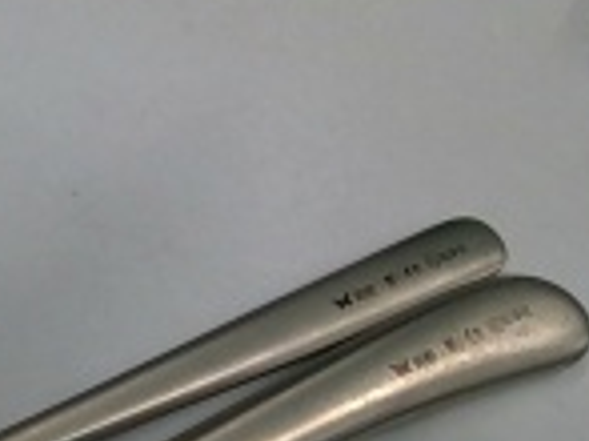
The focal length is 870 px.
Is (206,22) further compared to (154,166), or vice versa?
(206,22)

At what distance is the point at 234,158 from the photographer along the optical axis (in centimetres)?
16.8

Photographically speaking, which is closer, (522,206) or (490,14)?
(522,206)

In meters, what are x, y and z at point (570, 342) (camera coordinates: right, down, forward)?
(0.045, 0.021, 0.155)

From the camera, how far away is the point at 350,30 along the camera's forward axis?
0.198 metres

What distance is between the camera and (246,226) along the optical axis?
159mm

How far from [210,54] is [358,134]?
3.5cm

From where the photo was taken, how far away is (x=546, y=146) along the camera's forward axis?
0.190m

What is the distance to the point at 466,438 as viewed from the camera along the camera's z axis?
144 mm

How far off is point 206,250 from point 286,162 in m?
0.027

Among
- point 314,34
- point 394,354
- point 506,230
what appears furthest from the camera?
point 314,34

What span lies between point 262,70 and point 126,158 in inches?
1.53

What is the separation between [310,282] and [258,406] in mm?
29

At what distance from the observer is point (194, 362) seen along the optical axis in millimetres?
138

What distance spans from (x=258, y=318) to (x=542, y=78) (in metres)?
0.096

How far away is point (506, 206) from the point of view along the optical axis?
0.582 ft

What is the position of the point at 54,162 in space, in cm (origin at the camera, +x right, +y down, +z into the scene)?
(-4.5, -1.1, 15.7)

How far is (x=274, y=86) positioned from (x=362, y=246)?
41 mm

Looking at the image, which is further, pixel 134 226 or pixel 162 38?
pixel 162 38

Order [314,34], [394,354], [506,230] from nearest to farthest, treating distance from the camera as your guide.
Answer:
[394,354] < [506,230] < [314,34]

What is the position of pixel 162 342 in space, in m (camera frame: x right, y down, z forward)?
(-0.022, 0.020, 0.141)

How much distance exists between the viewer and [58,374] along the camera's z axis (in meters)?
0.133

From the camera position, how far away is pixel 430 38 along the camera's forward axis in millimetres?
203
